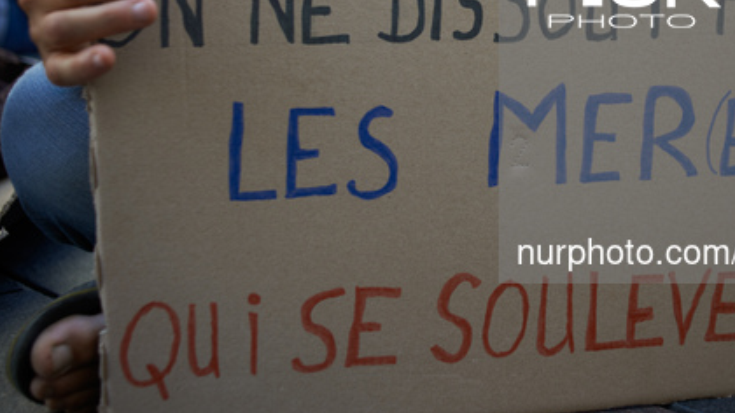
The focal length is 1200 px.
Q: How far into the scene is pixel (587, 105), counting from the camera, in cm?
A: 74.4 centimeters
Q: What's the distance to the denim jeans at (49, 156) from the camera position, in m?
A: 0.797 meters
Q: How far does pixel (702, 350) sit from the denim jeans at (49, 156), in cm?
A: 44.6 centimeters
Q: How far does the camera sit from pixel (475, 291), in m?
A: 0.736 meters
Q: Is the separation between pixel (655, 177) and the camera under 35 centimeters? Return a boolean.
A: False
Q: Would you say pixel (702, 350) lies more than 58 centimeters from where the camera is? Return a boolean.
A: True
